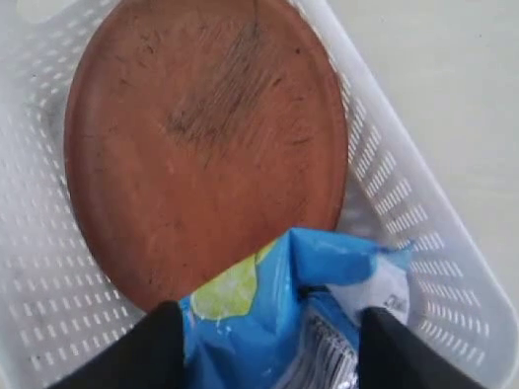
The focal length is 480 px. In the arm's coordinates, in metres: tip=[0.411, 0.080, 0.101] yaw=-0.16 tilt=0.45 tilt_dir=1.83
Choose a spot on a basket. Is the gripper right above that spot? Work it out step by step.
Basket: at (14, 190)
Where the gripper would land: (266, 353)
Gap right in the picture ≈ -0.116 m
Gap up in the picture ≈ 0.046 m
Picture right, in the arm's axes = (cos(yaw), sin(yaw)) = (cos(-0.16), sin(-0.16)) = (0.987, -0.159)
Picture up, in the arm's axes = (-sin(yaw), cos(yaw)) = (0.159, 0.987)
Move = gap right · picture right + gap up · picture up = -0.116 · (0.987, -0.159) + 0.046 · (0.159, 0.987) = (-0.107, 0.064) m
Target = tip + move = (0.411, 0.080) + (-0.107, 0.064) = (0.304, 0.144) m
Length of the move = √((-0.107)² + 0.064²) = 0.125 m
Lined up (within 0.02 m)? 0.125 ≥ 0.02, so no
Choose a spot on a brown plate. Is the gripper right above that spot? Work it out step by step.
Brown plate: at (206, 145)
Where the gripper would land: (266, 353)
Gap right in the picture ≈ -0.040 m
Gap up in the picture ≈ 0.068 m
Picture right, in the arm's axes = (cos(yaw), sin(yaw)) = (cos(-0.16), sin(-0.16)) = (0.987, -0.159)
Picture up, in the arm's axes = (-sin(yaw), cos(yaw)) = (0.159, 0.987)
Move = gap right · picture right + gap up · picture up = -0.040 · (0.987, -0.159) + 0.068 · (0.159, 0.987) = (-0.029, 0.073) m
Target = tip + move = (0.411, 0.080) + (-0.029, 0.073) = (0.382, 0.153) m
Length of the move = √((-0.029)² + 0.073²) = 0.079 m
Lined up (within 0.02 m)? 0.079 ≥ 0.02, so no
